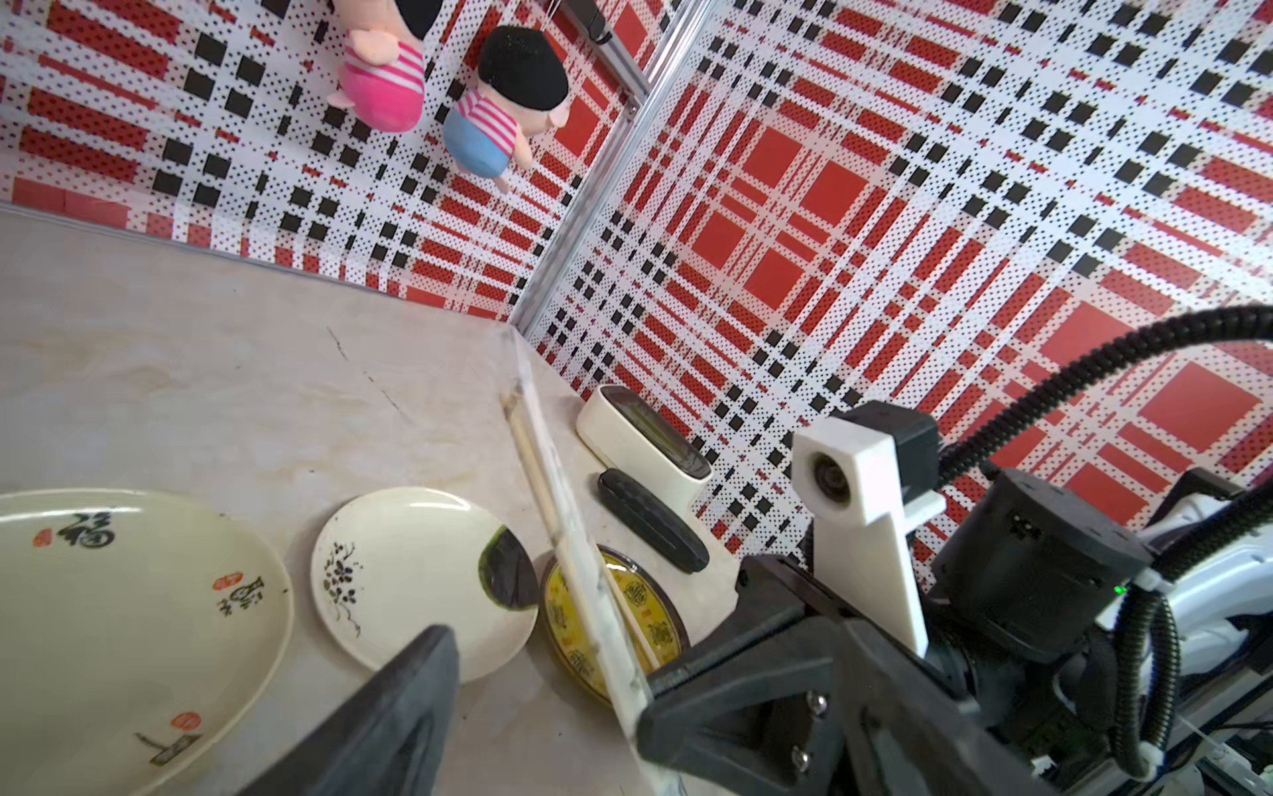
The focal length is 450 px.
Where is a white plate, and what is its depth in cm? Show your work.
Position in the image: (395, 578)
Endpoints: (311, 567), (537, 597)
Apparent span = √((537 - 311)² + (597 - 567)²) = 228 px
Real span ≈ 14.7 cm
Distance = focal length × real span / apparent span = 450 × 14.7 / 228 = 29.0 cm
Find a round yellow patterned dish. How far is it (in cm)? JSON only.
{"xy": [652, 606], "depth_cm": 42.7}
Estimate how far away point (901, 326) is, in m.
0.621
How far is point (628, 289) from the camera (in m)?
0.809
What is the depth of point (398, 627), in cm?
27.5
